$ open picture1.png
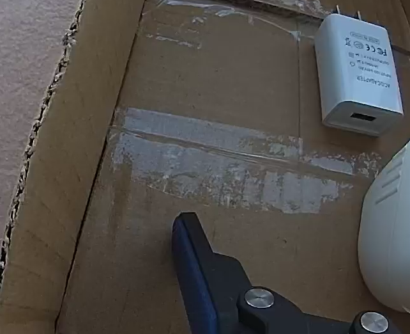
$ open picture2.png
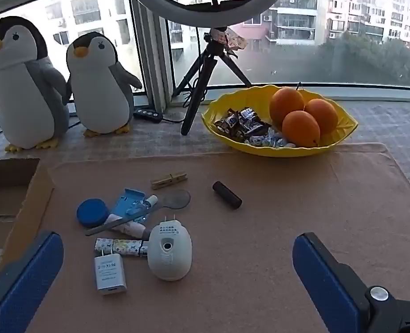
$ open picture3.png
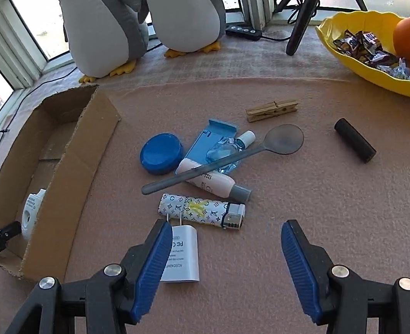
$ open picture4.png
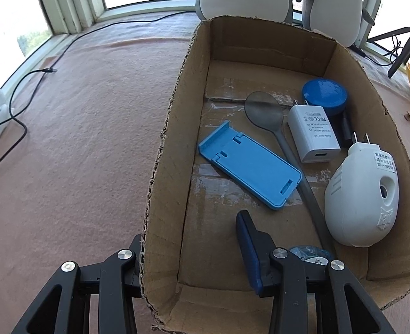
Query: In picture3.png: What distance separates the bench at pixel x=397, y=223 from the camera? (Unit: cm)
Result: 15.6
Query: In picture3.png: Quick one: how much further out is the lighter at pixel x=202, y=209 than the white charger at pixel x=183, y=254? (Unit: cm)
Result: 2.9
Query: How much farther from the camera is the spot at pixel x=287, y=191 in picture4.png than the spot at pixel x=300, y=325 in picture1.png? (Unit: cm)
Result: 5.1
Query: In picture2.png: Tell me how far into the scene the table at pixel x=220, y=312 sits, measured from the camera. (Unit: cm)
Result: 28.9
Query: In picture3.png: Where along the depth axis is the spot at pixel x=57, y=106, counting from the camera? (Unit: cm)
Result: 34.3
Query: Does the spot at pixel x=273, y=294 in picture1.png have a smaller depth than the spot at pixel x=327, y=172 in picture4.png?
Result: yes
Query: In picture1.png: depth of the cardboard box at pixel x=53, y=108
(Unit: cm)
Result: 8.2
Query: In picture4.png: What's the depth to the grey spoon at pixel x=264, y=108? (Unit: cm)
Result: 17.6
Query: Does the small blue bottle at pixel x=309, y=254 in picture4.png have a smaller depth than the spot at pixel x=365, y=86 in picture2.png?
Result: yes
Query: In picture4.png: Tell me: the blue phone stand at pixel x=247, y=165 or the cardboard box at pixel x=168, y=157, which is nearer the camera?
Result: cardboard box
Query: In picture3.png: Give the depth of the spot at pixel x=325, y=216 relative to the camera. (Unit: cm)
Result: 18.4
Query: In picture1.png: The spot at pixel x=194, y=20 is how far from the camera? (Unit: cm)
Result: 17.2
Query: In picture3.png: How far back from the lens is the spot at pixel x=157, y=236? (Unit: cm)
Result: 9.7
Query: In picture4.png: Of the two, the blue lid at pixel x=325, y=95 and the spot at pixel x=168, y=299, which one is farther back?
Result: blue lid at pixel x=325, y=95
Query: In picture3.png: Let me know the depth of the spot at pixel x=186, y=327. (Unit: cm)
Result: 16.6
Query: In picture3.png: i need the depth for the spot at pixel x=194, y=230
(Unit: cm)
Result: 19.6
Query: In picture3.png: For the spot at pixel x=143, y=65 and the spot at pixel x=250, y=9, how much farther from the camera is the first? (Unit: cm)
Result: 5.7
